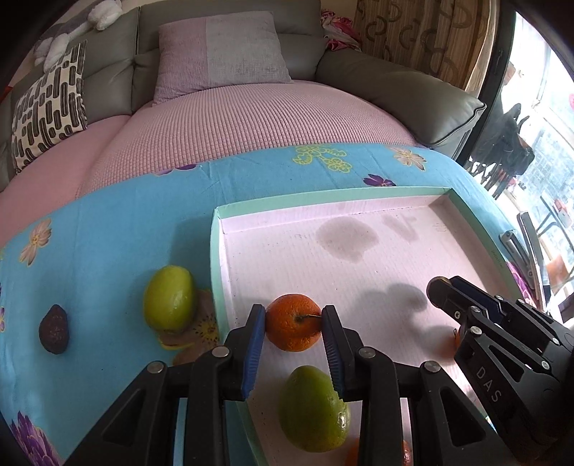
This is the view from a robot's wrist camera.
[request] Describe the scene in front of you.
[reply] A table covered with a blue flowered cloth holds a pale tray with a mint-green rim, with several fruits in and around it. My black gripper reaches in from the bottom of the view, and another black robotic arm is at the right. Behind the table is a sofa with pink seat cushions and a grey back.
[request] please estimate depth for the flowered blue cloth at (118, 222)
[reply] About 7.1 inches
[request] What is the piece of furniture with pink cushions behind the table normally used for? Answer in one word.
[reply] Sitting
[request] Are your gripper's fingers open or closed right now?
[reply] They are open, spread apart on either side of a round orange item.
